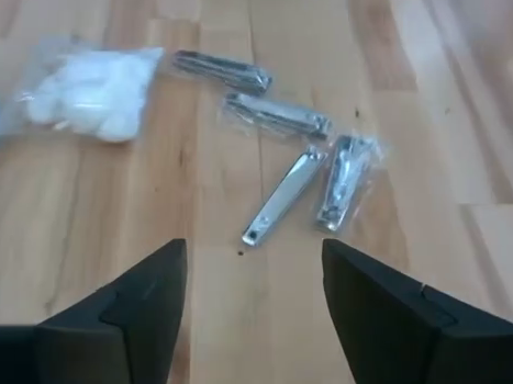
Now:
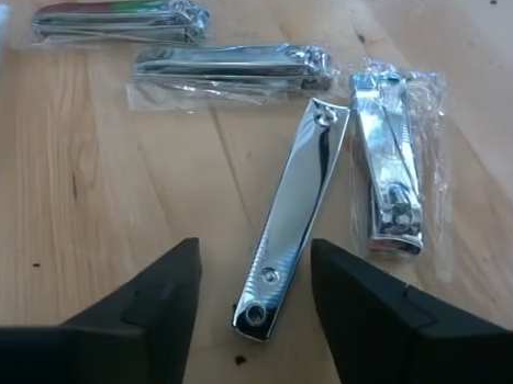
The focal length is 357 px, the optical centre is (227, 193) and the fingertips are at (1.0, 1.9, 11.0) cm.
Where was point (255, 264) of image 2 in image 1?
[259, 214]
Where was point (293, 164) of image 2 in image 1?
[292, 174]
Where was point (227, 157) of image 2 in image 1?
[260, 161]
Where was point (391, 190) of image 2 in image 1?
[332, 198]
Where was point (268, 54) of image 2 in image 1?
[297, 113]
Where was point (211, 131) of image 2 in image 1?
[255, 146]
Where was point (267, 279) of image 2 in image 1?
[262, 222]
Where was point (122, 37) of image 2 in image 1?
[221, 81]
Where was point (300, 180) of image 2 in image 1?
[292, 182]
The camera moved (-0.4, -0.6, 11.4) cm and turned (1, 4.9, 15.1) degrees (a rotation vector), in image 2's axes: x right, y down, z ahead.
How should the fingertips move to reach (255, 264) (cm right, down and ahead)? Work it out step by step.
Same point in image 1: (259, 214)
Lens distortion: small
Corrected for the turn = (259, 214) rotated by (-1, -4.9, -15.1) degrees = (234, 215)
Shift in y = 215 - 264 = -49 px
Pixels from centre = 215 - 193 = 22 px
Depth = (focal length * move down - pixels from centre * move ahead) / shift = (357 * (-0.6) - 22 * 11.4) / (-49) = (-214.2 - 250.8) / (-49) = -465 / (-49) = 9.5 cm
Right of the camera = (x - centre x) * depth / focal length = (255 - 227) * 9.5 / 357 = 0.7 cm
Down from the camera = (y - centre y) * depth / focal length = (264 - 193) * 9.5 / 357 = 1.9 cm
From the fingertips = (right, down, depth) - fingertips = (0.7, 1.9, 9.5) - (1.0, 1.9, 11.0) = (-0.3, 0.0, -1.5) cm
If I closed now, would that point be between the fingertips? yes
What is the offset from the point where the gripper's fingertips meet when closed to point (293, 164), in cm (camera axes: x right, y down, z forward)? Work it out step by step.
Same point in image 1: (292, 174)
Lens distortion: small
Corrected for the turn = (292, 174) rotated by (-1, -4.9, -15.1) degrees = (255, 168)
Shift in x = 255 - 293 = -38 px
Pixels from centre = 255 - 227 = 28 px
Depth = (focal length * move right - pixels from centre * move ahead) / shift = (357 * (-0.4) - 28 * 11.4) / (-38) = (-142.8 - 319.2) / (-38) = -462 / (-38) = 12.2 cm
Right of the camera = (x - centre x) * depth / focal length = (293 - 227) * 12.2 / 357 = 2.3 cm
Down from the camera = (y - centre y) * depth / focal length = (164 - 193) * 12.2 / 357 = -1.0 cm
From the fingertips = (right, down, depth) - fingertips = (2.3, -1.0, 12.2) - (1.0, 1.9, 11.0) = (1.3, -2.9, 1.2) cm
If I closed now, would that point be between the fingertips? no
